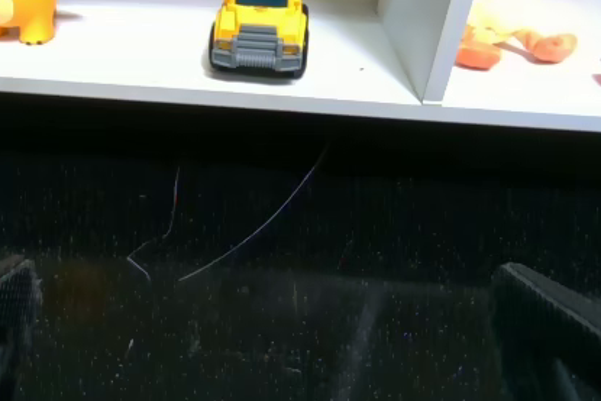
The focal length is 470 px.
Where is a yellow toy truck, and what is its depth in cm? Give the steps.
Location: (262, 10)
Endpoints: (222, 3), (307, 13)
Size in the image = √((307 − 222)² + (13 − 3)²) = 86 px
Physical size ≈ 5.4 cm
Depth = focal length × physical size ÷ size in the image = 470 × 5.4 ÷ 86 = 29.5 cm
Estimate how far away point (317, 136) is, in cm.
42.7
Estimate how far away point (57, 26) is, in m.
0.373
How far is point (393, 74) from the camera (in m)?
0.325
